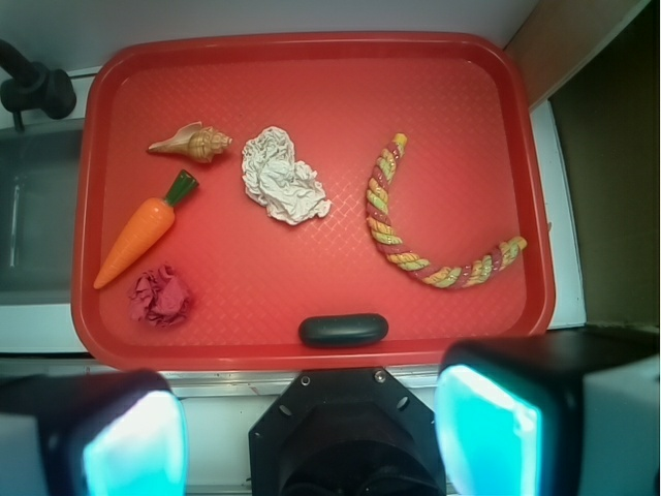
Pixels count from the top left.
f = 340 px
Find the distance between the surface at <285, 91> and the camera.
30.8 centimetres.
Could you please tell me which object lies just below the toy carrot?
A crumpled pink ball
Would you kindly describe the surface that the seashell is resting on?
It is resting on a red tray with a textured surface.
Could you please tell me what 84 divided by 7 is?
84 divided by 7 is 12.
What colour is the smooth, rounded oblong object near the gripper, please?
Black or very dark grey
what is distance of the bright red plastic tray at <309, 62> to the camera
31.2 centimetres.
